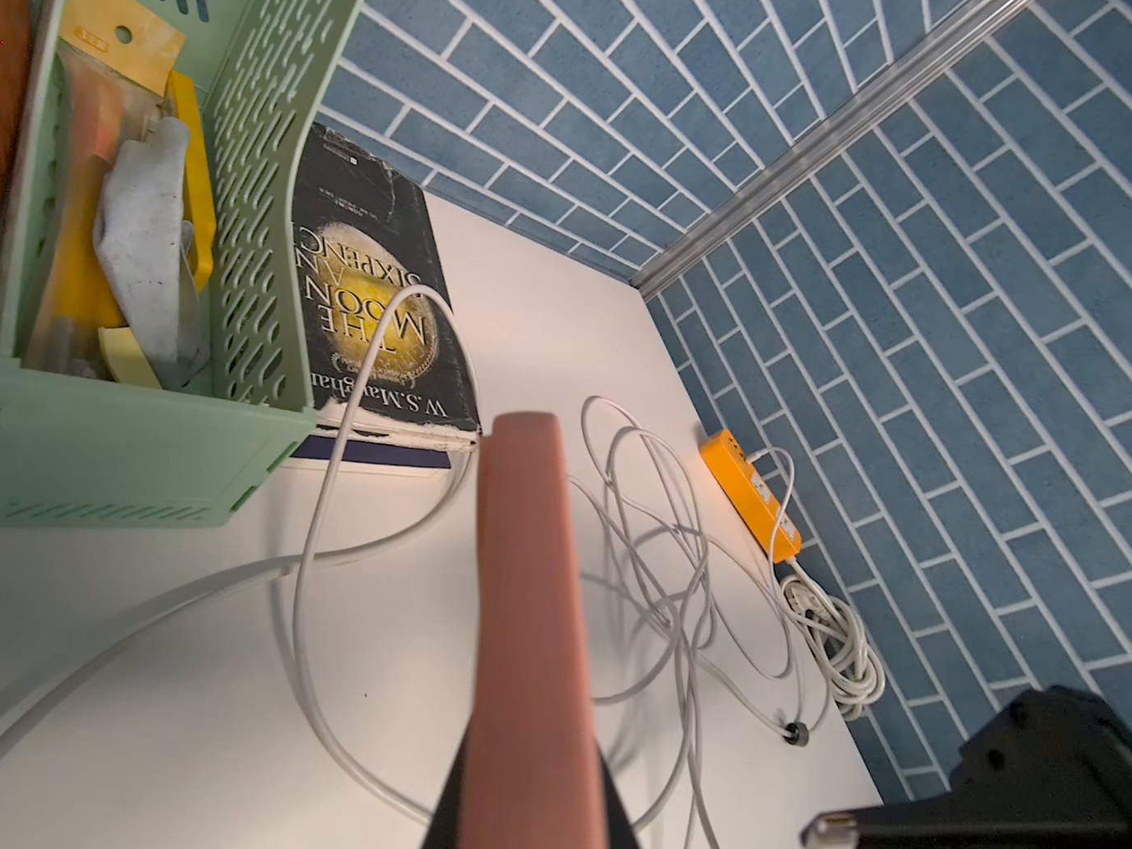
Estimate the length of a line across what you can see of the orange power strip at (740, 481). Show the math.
Actual span ≈ 16.2 cm
Edge pixels: (711, 438), (792, 556)
Span in the image = √((792 − 711)² + (556 − 438)²) = 143 px
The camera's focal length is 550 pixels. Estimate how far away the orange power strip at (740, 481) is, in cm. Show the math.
Depth = focal length × actual span / span in the image = 550 × 16.2 / 143 = 62.3 cm
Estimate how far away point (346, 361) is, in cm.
29.7
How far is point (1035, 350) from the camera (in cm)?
57.0
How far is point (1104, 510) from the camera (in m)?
0.532
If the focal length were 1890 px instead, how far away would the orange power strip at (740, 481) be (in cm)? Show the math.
Depth = focal length × actual span / span in the image = 1890 × 16.2 / 143 = 214.1 cm
